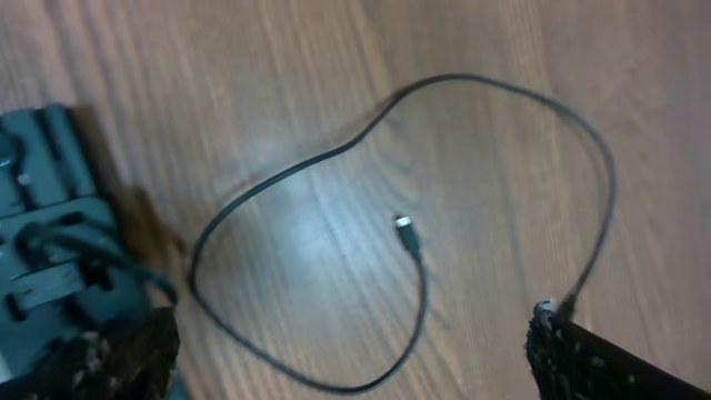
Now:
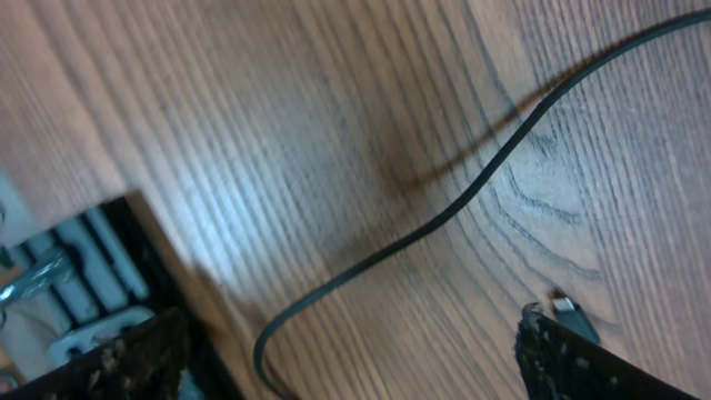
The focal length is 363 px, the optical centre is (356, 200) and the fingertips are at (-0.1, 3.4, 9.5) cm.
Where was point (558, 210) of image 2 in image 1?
[400, 165]
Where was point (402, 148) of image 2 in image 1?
[316, 112]
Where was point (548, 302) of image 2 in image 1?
[393, 223]
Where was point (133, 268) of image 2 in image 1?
[84, 166]
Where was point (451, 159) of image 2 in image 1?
[344, 125]
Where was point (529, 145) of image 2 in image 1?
[386, 124]
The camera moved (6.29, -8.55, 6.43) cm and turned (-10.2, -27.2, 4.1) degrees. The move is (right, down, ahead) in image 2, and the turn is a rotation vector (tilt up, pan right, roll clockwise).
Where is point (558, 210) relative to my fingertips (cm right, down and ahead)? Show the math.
Match in image 1: (400, 165)
Lens distortion: small
With the camera's turn undone = (400, 165) rotated by (10.2, 27.2, -4.1) degrees = (602, 71)
Disparity in y = 71 - 210 = -139 px
Pixels from centre = 71 - 200 = -129 px
Depth = (focal length * move down - pixels from centre * move ahead) / disparity = (363 * (-8.55) - (-129) * 6.43) / (-139) = (-3103.65 - (-829.47)) / (-139) = -2274.18 / (-139) = 16.4 cm
Right of the camera = (x - centre x) * depth / focal length = (558 - 356) * 16.4 / 363 = 9.1 cm
Down from the camera = (y - centre y) * depth / focal length = (210 - 200) * 16.4 / 363 = 0.5 cm
From the fingertips = (right, down, depth) - fingertips = (9.1, 0.5, 16.4) - (-0.1, 3.4, 9.5) = (9.2, -2.9, 6.9) cm
Would the fingertips close on that exact spot? no
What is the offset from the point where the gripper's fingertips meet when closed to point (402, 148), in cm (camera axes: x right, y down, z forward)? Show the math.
Match in image 1: (316, 112)
Lens distortion: small
With the camera's turn undone = (316, 112) rotated by (10.2, 27.2, -4.1) degrees = (488, 27)
Disparity in y = 27 - 148 = -121 px
Pixels from centre = 27 - 200 = -173 px
Depth = (focal length * move down - pixels from centre * move ahead) / disparity = (363 * (-8.55) - (-173) * 6.43) / (-121) = (-3103.65 - (-1112.39)) / (-121) = -1991.26 / (-121) = 16.5 cm
Right of the camera = (x - centre x) * depth / focal length = (402 - 356) * 16.5 / 363 = 2.1 cm
Down from the camera = (y - centre y) * depth / focal length = (148 - 200) * 16.5 / 363 = -2.4 cm
From the fingertips = (right, down, depth) - fingertips = (2.1, -2.4, 16.5) - (-0.1, 3.4, 9.5) = (2.2, -5.8, 7.0) cm
Would the fingertips close on that exact spot? no
